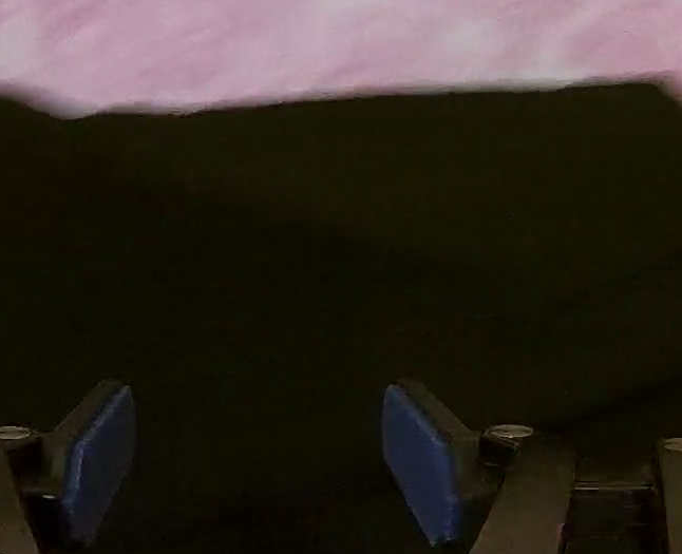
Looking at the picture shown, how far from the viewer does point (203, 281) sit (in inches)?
9.96

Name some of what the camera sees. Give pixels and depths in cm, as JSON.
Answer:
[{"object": "black garment", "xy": [209, 278], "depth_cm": 25.4}]

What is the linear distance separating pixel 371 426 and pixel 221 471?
0.157ft

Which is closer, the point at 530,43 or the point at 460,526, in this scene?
the point at 460,526

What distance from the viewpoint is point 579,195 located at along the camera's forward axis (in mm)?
280

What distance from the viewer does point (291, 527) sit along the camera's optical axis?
0.19 m

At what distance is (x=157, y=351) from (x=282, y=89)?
0.392 ft

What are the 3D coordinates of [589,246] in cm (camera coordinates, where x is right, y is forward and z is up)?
(9.0, 26.9, 1.0)

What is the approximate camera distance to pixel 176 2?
316 millimetres

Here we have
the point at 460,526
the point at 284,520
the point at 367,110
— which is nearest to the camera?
the point at 460,526

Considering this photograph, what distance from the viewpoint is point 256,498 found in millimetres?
203

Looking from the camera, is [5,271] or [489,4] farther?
[489,4]

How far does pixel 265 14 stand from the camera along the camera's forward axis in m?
0.32

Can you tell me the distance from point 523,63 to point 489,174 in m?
0.07

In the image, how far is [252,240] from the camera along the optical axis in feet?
0.85

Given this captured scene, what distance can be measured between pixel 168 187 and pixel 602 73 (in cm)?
19.0

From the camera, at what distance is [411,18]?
0.32 m

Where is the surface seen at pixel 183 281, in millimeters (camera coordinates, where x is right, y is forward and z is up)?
(-52, 252, -2)
